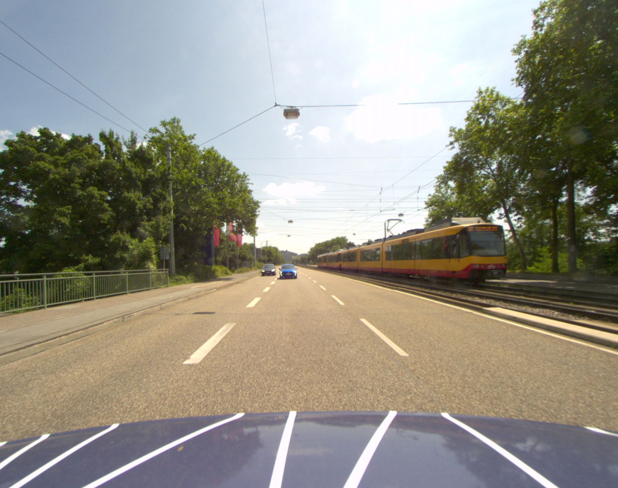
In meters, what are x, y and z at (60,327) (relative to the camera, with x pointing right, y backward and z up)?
(-6.38, -7.11, -2.14)

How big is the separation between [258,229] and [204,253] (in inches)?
249

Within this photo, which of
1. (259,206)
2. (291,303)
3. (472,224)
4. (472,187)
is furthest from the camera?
(472,187)

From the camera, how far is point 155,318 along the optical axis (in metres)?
9.14

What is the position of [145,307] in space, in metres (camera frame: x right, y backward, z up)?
(-6.00, -10.35, -2.34)

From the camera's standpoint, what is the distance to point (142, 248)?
57.6 ft

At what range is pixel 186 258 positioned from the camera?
29105mm

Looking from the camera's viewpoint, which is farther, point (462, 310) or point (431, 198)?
point (431, 198)

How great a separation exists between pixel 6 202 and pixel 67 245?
6.51 metres

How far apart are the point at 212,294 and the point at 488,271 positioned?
14.0 metres

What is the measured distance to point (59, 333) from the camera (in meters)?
6.49

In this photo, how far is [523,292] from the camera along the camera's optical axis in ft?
46.6

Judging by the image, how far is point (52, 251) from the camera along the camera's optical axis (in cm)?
1578

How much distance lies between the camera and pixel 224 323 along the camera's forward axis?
816cm

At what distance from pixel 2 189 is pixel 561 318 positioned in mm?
29915

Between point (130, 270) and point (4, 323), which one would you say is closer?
point (4, 323)

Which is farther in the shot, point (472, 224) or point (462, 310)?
point (472, 224)

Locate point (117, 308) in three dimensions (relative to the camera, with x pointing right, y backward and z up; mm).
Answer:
(-6878, -10104, -2339)

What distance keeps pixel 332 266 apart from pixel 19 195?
4790 centimetres

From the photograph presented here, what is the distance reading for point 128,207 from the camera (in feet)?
62.1

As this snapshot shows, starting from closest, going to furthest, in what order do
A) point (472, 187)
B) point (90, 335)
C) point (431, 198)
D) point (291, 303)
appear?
point (90, 335), point (291, 303), point (472, 187), point (431, 198)

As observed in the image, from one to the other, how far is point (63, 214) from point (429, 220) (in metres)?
39.5

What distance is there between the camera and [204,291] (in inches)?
645
